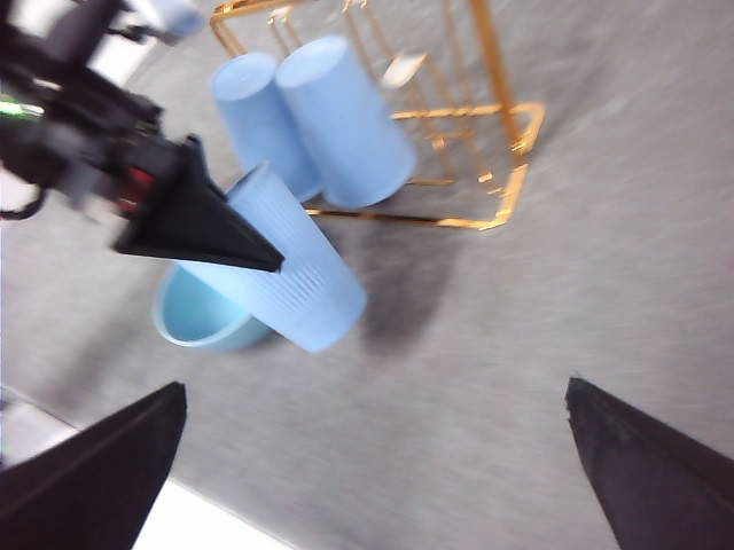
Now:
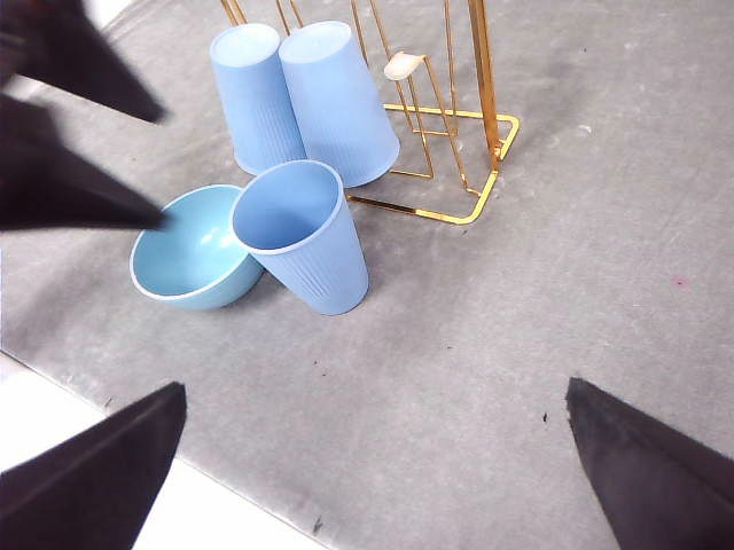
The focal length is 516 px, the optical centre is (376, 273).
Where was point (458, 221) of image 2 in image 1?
[485, 226]
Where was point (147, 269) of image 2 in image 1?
[175, 316]
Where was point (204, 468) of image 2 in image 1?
[247, 517]
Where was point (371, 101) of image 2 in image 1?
[378, 113]
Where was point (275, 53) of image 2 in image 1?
[273, 79]
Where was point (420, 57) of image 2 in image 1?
[420, 59]
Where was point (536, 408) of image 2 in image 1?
hidden
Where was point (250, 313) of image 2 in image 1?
[281, 348]
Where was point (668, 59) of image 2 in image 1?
[696, 18]
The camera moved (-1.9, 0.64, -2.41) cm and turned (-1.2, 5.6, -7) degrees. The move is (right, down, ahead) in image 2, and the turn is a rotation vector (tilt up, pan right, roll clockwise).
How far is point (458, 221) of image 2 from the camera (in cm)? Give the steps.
Same point in image 1: (485, 226)
Lens distortion: small
Without the rotation = (485, 226) rotated by (1.2, -5.6, 7) degrees = (439, 226)
Parallax in x = 439 - 458 = -19 px
Pixels from centre = 439 - 376 = 63 px
Depth = (focal length · move right - pixels from centre · move ahead) / parallax = (516 · (-1.9) - 63 · (-2.41)) / (-19) = (-980.4 - (-151.83)) / (-19) = -828.57 / (-19) = 43.6 cm
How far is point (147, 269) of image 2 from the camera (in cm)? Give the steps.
Same point in image 1: (175, 316)
Lens distortion: small
Without the rotation = (175, 316) rotated by (1.2, -5.6, 7) degrees = (111, 278)
Parallax in x = 111 - 147 = -36 px
Pixels from centre = 111 - 376 = -265 px
Depth = (focal length · move right - pixels from centre · move ahead) / parallax = (516 · (-1.9) - (-265) · (-2.41)) / (-36) = (-980.4 - 638.65) / (-36) = -1619.05 / (-36) = 45.0 cm
